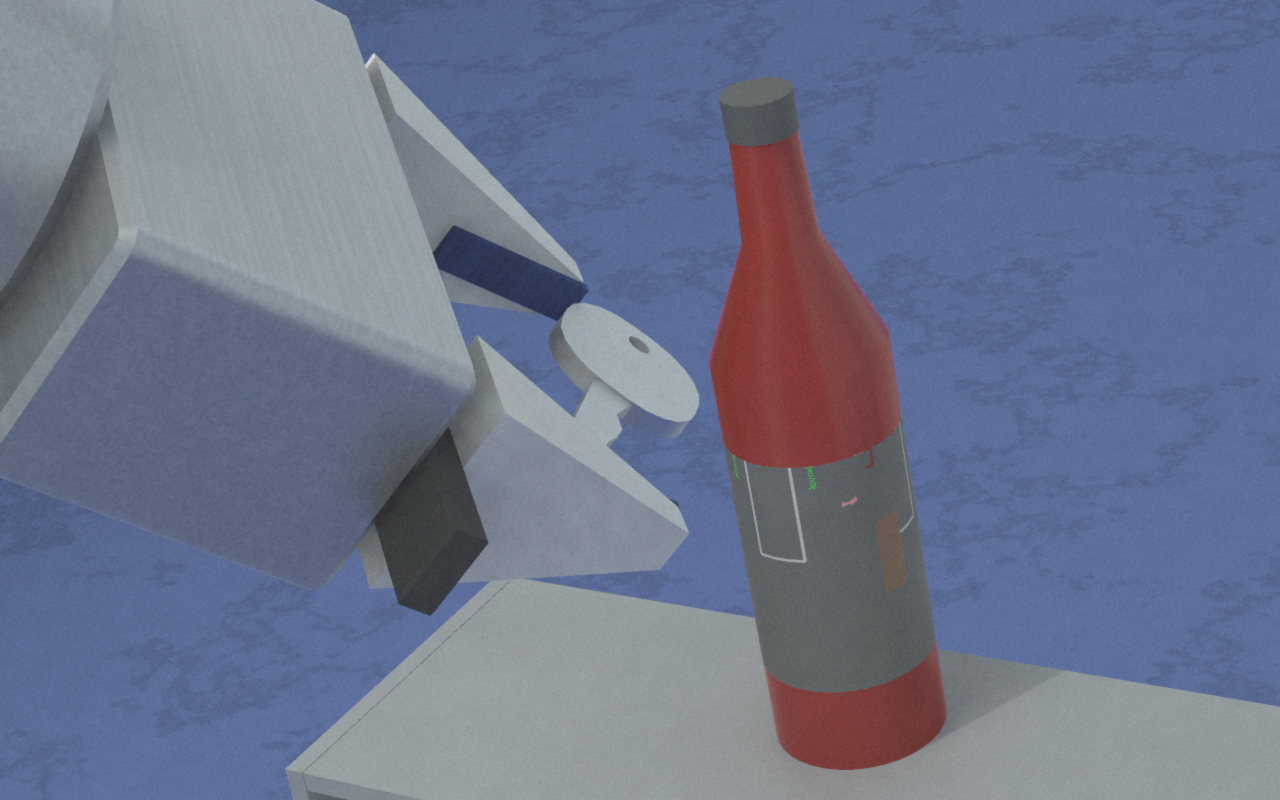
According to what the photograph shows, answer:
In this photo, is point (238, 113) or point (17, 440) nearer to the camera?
point (17, 440)

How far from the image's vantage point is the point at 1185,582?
248.2 centimetres

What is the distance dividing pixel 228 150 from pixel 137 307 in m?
0.04

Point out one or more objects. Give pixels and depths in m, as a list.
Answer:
- key (621, 375): 0.476 m

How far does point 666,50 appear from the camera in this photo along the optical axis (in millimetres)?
3785

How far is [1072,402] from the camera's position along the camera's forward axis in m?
2.79

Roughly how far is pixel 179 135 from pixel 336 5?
3812 millimetres

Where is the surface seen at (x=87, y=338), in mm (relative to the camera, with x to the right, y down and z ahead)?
(-68, -8, 378)

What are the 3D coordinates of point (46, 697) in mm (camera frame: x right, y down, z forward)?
(-509, 255, 2636)

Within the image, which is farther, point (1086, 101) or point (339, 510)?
point (1086, 101)

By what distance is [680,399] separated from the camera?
1.584 feet

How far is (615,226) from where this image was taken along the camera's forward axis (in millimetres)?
3327

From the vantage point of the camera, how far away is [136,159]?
38.7cm

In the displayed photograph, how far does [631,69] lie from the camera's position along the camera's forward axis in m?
3.75

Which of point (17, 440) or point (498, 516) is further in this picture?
point (498, 516)

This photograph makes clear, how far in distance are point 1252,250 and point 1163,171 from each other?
0.752 ft

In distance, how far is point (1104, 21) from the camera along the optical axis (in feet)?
11.87

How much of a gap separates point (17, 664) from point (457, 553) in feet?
7.77
